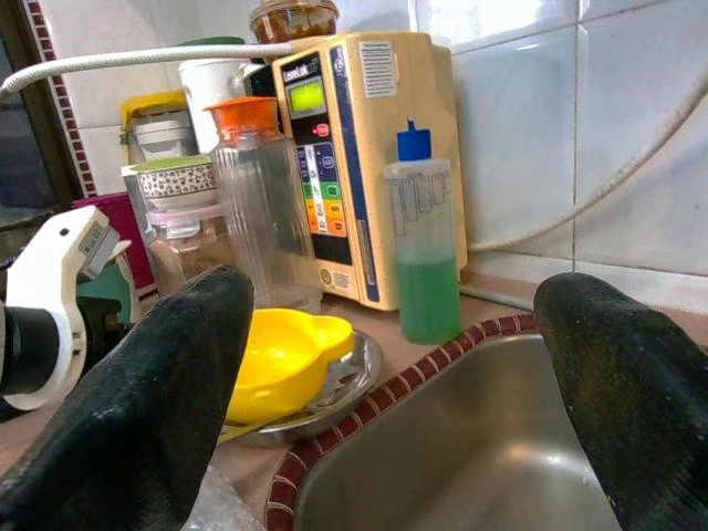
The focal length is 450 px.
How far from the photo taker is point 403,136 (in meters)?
0.394

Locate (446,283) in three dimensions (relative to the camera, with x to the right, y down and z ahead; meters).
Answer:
(0.087, 0.024, 0.412)

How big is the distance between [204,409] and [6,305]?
0.711 feet

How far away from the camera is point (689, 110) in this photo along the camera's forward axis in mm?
332

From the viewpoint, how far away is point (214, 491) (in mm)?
261

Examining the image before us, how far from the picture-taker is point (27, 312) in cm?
22.1

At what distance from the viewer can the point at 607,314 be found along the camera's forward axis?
7.6 centimetres

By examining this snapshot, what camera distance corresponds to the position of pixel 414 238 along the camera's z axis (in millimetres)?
399

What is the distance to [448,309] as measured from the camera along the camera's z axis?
421 millimetres

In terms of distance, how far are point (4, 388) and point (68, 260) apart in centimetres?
7.1

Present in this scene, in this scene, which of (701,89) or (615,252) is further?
(615,252)

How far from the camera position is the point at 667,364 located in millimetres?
63

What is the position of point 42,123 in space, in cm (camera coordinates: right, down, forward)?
(-58.0, -25.1, 82.6)

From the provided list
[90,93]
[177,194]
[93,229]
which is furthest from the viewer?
[90,93]

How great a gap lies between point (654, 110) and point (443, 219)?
0.215m

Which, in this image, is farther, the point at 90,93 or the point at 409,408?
the point at 90,93

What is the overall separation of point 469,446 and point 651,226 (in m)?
0.276

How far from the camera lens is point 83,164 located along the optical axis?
839 mm

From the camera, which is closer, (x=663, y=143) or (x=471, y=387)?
(x=663, y=143)

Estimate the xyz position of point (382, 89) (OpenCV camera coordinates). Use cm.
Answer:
(2.7, -15.8, 41.5)

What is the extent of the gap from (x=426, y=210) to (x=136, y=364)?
0.346m

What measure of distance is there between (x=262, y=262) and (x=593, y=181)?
36.3cm

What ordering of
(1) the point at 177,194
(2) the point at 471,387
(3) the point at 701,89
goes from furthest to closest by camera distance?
1. (1) the point at 177,194
2. (2) the point at 471,387
3. (3) the point at 701,89
